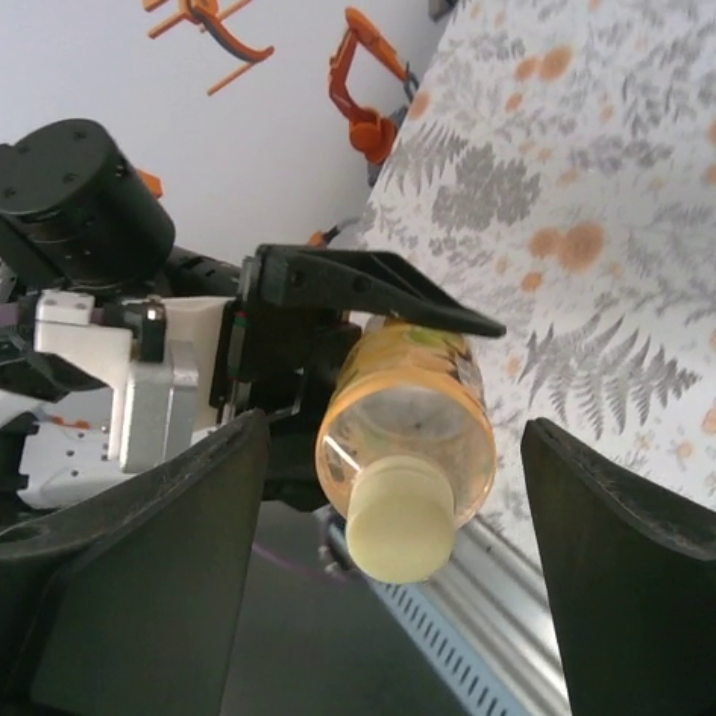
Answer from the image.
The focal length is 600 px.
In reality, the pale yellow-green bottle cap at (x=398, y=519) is 0.029 metres wide.
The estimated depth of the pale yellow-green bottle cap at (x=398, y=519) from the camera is 0.159 metres.
